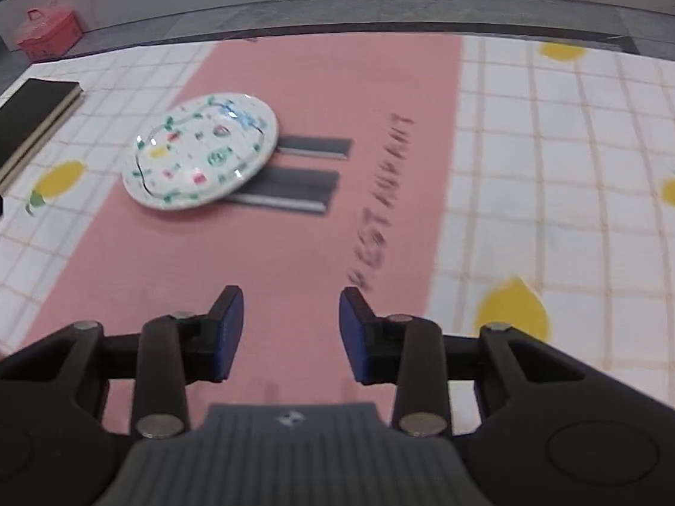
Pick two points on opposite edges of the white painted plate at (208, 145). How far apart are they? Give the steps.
Actual span ≈ 14.5 cm
Edge pixels: (126, 188), (274, 114)
Apparent span = √((274 − 126)² + (188 − 114)²) = 165 px
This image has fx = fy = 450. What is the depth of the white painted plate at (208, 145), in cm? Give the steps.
Depth = focal length × actual span / apparent span = 450 × 14.5 / 165 = 39.5 cm
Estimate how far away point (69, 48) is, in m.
1.756
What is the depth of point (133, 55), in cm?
57.6
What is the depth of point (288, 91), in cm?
42.8
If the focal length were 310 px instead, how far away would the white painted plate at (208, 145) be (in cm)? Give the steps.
Depth = focal length × actual span / apparent span = 310 × 14.5 / 165 = 27.2 cm
